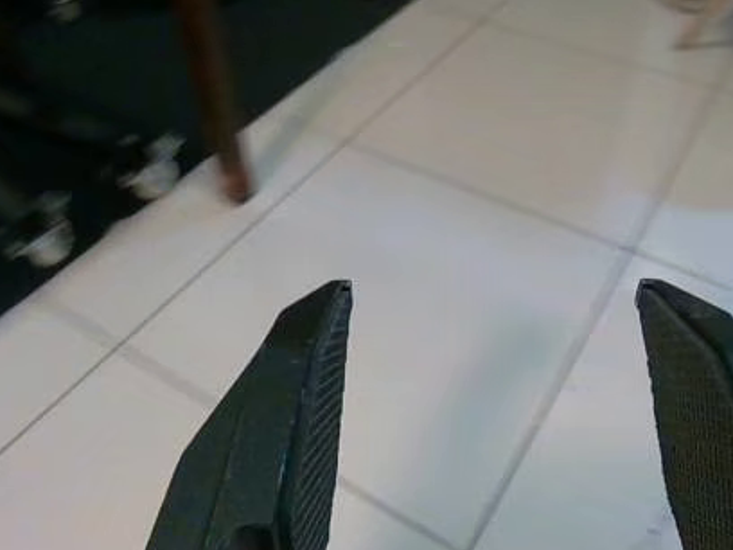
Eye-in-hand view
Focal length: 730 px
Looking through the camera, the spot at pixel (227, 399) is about 8.3 centimeters away.
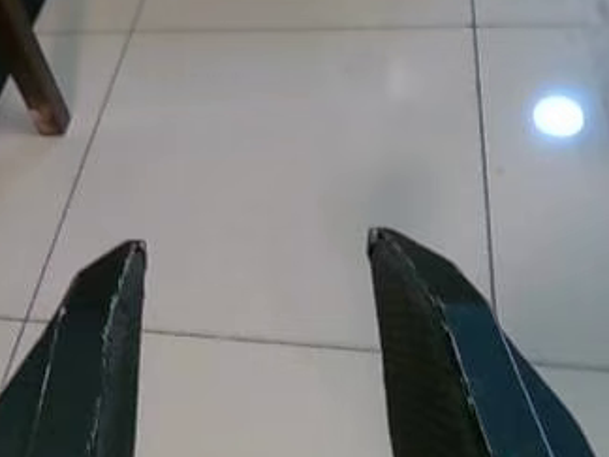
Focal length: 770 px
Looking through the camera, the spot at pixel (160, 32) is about 116.3 centimeters away.
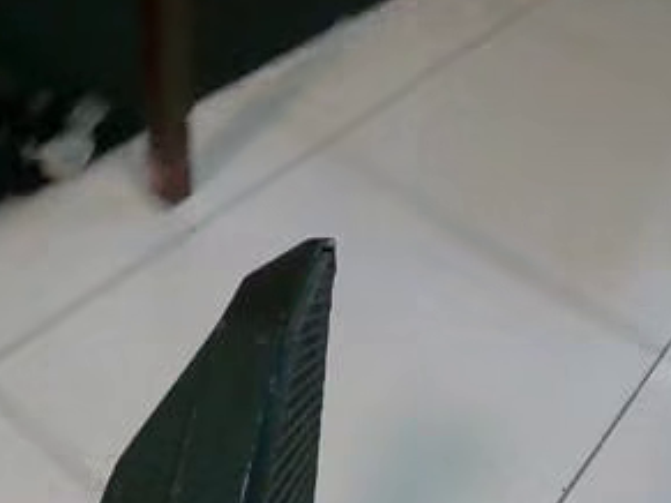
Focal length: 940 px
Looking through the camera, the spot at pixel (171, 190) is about 114.5 centimeters away.
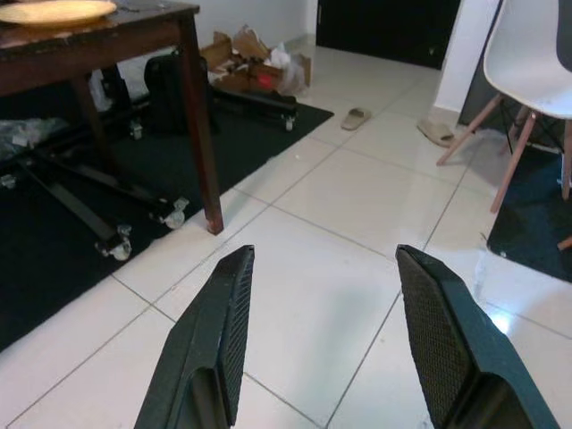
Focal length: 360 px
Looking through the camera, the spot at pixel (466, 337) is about 6.9 centimeters away.
